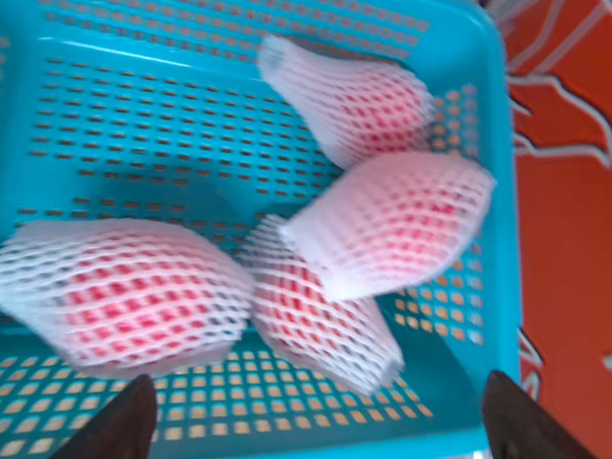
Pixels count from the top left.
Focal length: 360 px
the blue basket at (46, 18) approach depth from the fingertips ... 7.7 inches
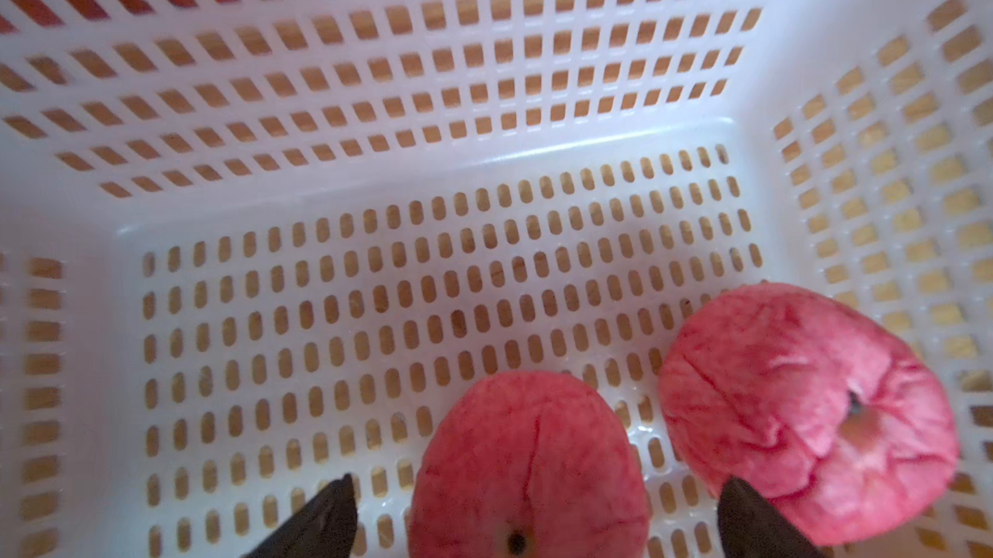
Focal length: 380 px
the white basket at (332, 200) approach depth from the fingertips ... 3.8 inches
